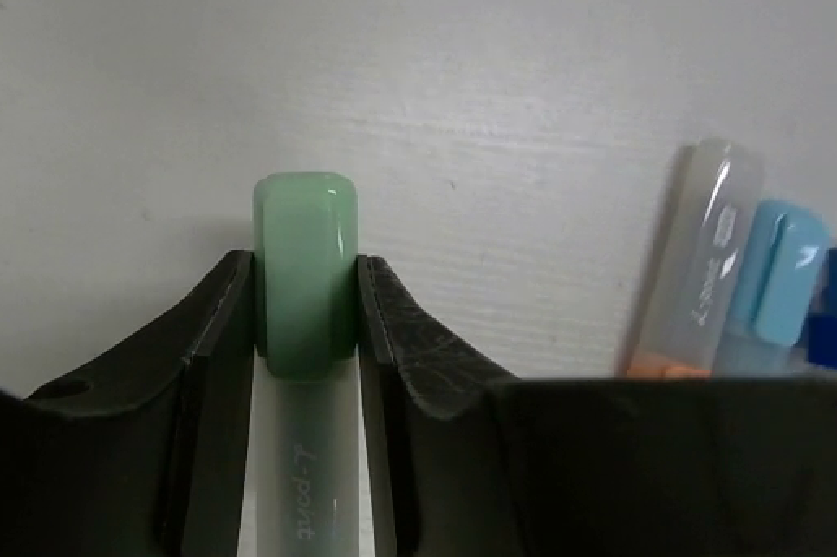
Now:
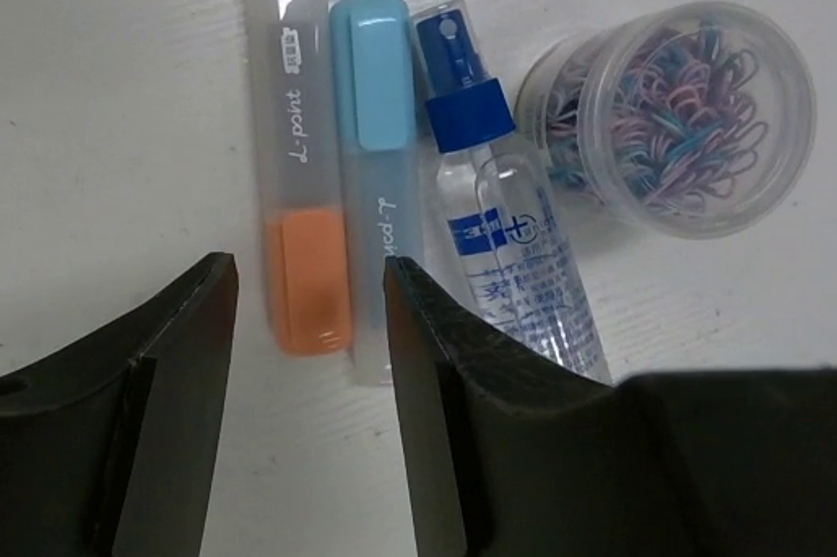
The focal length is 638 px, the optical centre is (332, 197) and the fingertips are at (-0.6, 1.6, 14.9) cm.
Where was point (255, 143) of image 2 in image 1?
[645, 289]
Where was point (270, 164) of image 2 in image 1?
[668, 314]
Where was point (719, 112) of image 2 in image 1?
out of view
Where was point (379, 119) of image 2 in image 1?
[781, 315]
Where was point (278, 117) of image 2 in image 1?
[693, 277]
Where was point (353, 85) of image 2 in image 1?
[766, 277]
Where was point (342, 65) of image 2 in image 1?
[756, 255]
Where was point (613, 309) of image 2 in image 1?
out of view
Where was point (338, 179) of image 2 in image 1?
[715, 351]
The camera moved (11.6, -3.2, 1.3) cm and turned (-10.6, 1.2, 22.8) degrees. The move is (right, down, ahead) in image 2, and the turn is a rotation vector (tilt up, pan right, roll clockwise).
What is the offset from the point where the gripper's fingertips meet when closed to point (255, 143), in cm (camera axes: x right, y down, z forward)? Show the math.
Same point in image 1: (645, 289)
Lens distortion: small
Without the rotation = (645, 289) rotated by (10.6, -1.2, -22.8) degrees = (619, 48)
Disparity in x = 619 - 255 = 364 px
Pixels from centre = 619 - 332 = 287 px
Depth = (focal length * move right - pixels from centre * move ahead) / disparity = (638 * 11.6 - 287 * 1.3) / 364 = (7400.8 - 373.1) / 364 = 7027.7 / 364 = 19.3 cm
Right of the camera = (x - centre x) * depth / focal length = (255 - 332) * 19.3 / 638 = -2.3 cm
Down from the camera = (y - centre y) * depth / focal length = (143 - 197) * 19.3 / 638 = -1.6 cm
Offset = (right, down, depth) - fingertips = (-2.3, -1.6, 19.3) - (-0.6, 1.6, 14.9) = (-1.7, -3.2, 4.4) cm
Would the fingertips close on that exact spot? no
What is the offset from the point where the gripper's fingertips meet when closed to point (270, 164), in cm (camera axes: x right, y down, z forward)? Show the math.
Same point in image 1: (668, 314)
Lens distortion: small
Without the rotation = (668, 314) rotated by (10.6, -1.2, -22.8) degrees = (648, 62)
Disparity in x = 648 - 270 = 378 px
Pixels from centre = 648 - 332 = 316 px
Depth = (focal length * move right - pixels from centre * move ahead) / disparity = (638 * 11.6 - 316 * 1.3) / 378 = (7400.8 - 410.8) / 378 = 6990 / 378 = 18.5 cm
Right of the camera = (x - centre x) * depth / focal length = (270 - 332) * 18.5 / 638 = -1.8 cm
Down from the camera = (y - centre y) * depth / focal length = (164 - 197) * 18.5 / 638 = -1.0 cm
Offset = (right, down, depth) - fingertips = (-1.8, -1.0, 18.5) - (-0.6, 1.6, 14.9) = (-1.2, -2.6, 3.6) cm
Would the fingertips close on that exact spot? no
